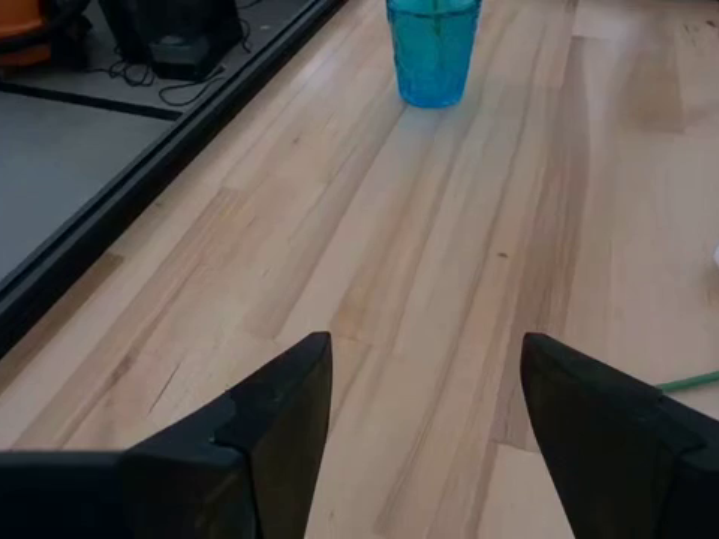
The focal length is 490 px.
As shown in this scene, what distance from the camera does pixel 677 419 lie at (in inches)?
2.51

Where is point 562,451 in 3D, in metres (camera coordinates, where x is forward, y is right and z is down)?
(0.085, 0.037, 0.033)

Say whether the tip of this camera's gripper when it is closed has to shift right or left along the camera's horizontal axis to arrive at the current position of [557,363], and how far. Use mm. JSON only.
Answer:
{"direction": "right", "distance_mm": 19}

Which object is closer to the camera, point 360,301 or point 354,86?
point 360,301

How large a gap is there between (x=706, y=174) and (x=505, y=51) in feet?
0.703

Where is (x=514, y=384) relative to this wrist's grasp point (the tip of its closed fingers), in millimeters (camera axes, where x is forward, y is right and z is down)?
(116, 56, 34)

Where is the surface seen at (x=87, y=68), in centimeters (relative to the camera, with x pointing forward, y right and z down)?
(230.1, -124.7, -92.7)

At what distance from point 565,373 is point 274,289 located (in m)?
0.210

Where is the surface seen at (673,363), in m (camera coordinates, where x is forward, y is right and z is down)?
(0.222, 0.151, 0.045)

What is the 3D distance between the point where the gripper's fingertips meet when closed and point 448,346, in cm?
13.7

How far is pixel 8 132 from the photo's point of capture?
2002 millimetres

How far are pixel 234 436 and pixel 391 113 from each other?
358 mm

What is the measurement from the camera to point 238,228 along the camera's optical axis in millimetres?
313

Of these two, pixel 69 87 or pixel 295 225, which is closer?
pixel 295 225

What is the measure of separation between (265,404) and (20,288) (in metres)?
0.260

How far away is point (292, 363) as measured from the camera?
0.287 ft

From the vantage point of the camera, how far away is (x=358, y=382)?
0.233 metres

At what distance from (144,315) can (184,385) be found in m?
0.056

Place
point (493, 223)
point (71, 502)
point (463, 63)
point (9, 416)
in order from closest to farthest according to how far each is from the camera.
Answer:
point (71, 502) → point (9, 416) → point (493, 223) → point (463, 63)

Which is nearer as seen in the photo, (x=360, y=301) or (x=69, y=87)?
(x=360, y=301)

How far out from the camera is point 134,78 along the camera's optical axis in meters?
2.213

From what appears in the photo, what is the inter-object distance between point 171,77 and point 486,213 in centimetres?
226.4

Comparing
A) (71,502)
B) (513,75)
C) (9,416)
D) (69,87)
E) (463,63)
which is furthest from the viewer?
(69,87)

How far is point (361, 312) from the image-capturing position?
0.261m

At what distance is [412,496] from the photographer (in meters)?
0.196

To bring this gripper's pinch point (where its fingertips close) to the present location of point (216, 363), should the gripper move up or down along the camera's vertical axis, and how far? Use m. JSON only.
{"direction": "down", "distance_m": 0.027}

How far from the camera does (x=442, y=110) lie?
1.261 ft
